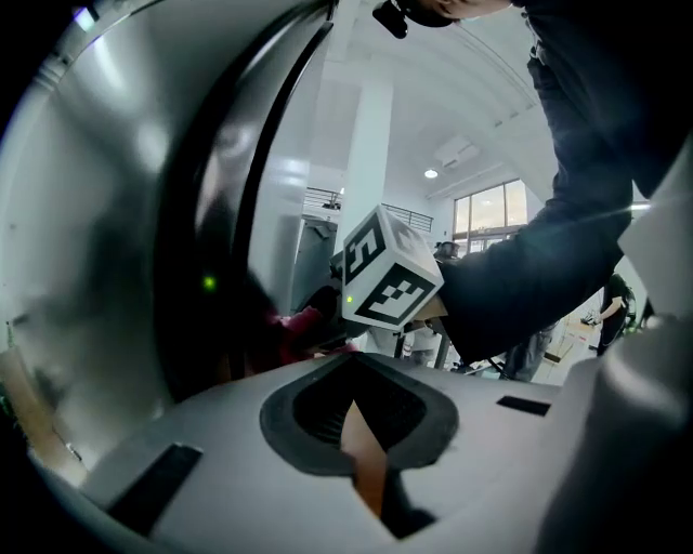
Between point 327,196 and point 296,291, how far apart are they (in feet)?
20.15

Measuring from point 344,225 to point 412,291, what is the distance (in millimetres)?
815

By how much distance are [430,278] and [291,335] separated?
16.5 cm

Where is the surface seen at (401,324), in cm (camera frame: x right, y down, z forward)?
(4.6, 4.6, 14.0)

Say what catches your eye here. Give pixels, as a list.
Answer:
- cloth (298,326)

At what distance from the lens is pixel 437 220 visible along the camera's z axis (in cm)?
645.2

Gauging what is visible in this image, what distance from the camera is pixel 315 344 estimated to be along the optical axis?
0.19 metres

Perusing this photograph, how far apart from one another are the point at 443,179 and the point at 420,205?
1419 mm

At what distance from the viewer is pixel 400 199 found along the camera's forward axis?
6310 mm

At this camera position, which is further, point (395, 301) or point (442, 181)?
point (442, 181)

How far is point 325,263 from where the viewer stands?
4.394ft

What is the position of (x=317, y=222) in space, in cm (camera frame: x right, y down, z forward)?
(-26.4, -41.1, 128.5)

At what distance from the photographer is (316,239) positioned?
1303mm

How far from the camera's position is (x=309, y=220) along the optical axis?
127.4 centimetres

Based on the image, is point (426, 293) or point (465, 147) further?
point (465, 147)

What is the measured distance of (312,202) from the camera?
20.788ft

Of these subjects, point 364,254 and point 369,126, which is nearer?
point 364,254

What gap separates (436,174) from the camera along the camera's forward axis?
5359 mm
